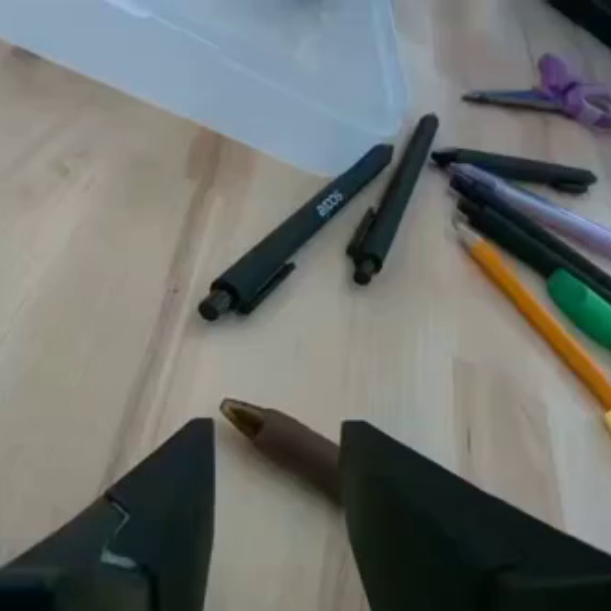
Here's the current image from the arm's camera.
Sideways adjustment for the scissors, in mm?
Looks like 226 mm to the right.

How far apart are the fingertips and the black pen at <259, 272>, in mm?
It's 74 mm.

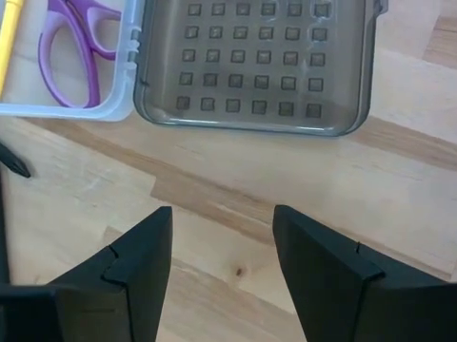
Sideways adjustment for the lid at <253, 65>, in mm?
Looks like 24 mm to the right.

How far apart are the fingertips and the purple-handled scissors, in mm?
It's 203 mm.

